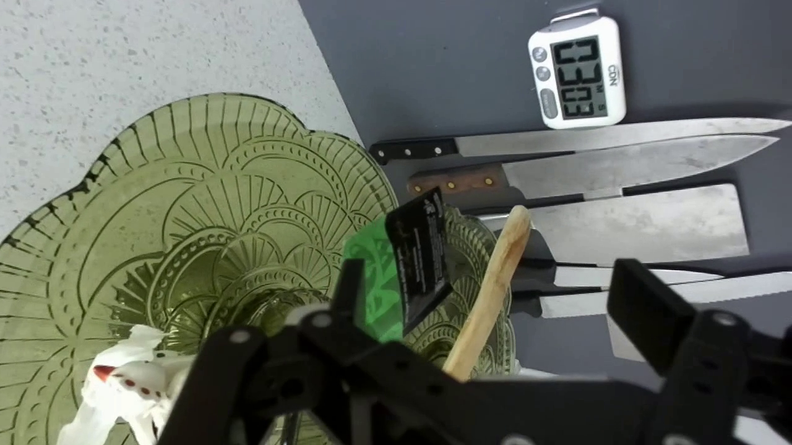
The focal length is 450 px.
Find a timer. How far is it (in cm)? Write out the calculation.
Position in the image: (576, 45)
Edge pixels: (533, 74), (621, 64)
Size in the image = sqrt((621 - 533)^2 + (74 - 64)^2) = 89 px
Real size ≈ 6.1 cm
Distance from the camera = focal length * real size / size in the image = 450 * 6.1 / 89 = 30.8 cm
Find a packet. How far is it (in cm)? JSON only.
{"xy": [400, 243], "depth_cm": 19.9}
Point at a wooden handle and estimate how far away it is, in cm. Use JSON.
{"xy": [482, 177], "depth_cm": 44.9}
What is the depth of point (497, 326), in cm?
30.0
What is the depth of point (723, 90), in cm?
31.6
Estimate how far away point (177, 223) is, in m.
0.248
